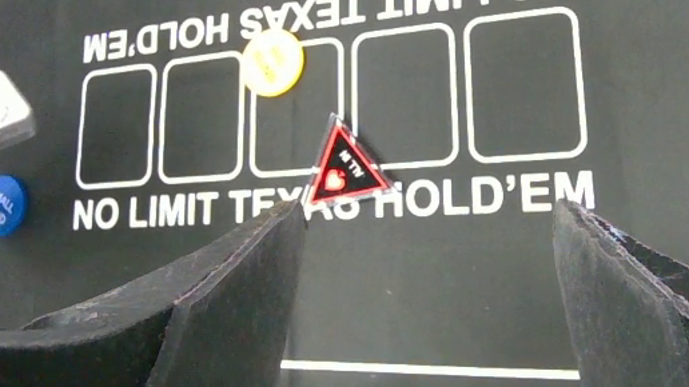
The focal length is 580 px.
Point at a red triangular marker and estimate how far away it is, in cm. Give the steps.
Position in the image: (350, 178)
Edge pixels: (307, 193), (365, 150)
Span in pixels = sqrt((365 - 307)**2 + (193 - 150)**2) = 72 px
Actual span ~ 4.9 cm
Depth = focal length * actual span / span in pixels = 580 * 4.9 / 72 = 39.5 cm
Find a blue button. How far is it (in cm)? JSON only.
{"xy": [0, 202], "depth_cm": 46.4}
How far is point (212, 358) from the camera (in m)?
0.089
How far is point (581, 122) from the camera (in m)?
0.348
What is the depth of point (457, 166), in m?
0.365
